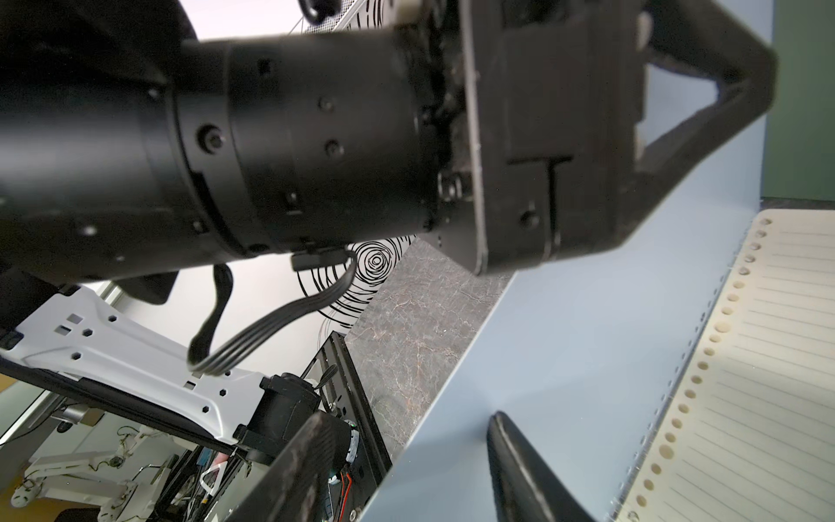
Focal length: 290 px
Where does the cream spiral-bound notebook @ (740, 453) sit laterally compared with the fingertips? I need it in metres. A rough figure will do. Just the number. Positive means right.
0.18
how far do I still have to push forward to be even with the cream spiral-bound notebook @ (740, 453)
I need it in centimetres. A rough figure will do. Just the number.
4
